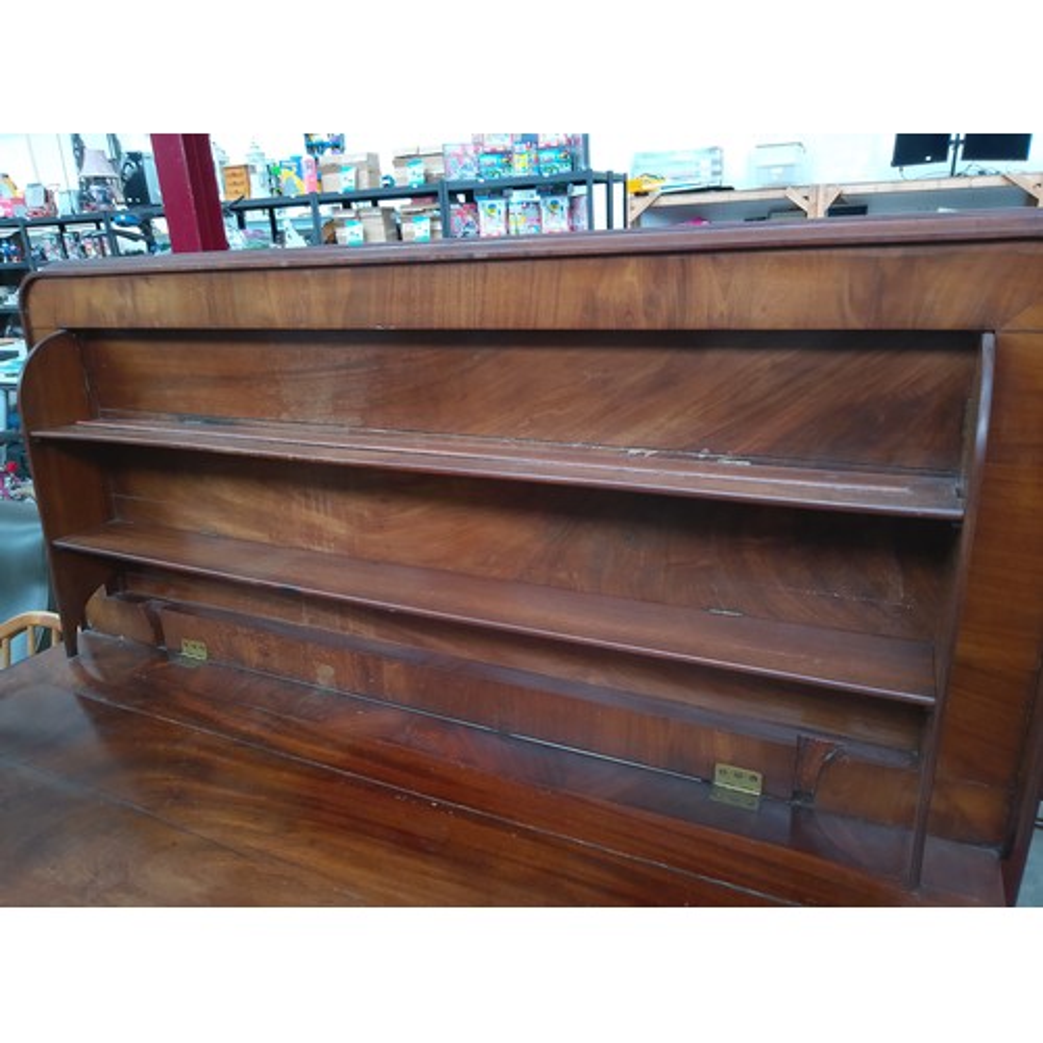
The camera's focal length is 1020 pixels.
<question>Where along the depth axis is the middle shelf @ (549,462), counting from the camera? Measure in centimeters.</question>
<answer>Maybe 126.2 centimeters.</answer>
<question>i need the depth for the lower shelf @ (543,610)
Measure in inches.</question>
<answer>Close to 51.6 inches.</answer>
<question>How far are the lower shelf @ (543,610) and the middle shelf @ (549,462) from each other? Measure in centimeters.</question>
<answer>Looks like 19.3 centimeters.</answer>
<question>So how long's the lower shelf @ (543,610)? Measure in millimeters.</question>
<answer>1120 millimeters or so.</answer>
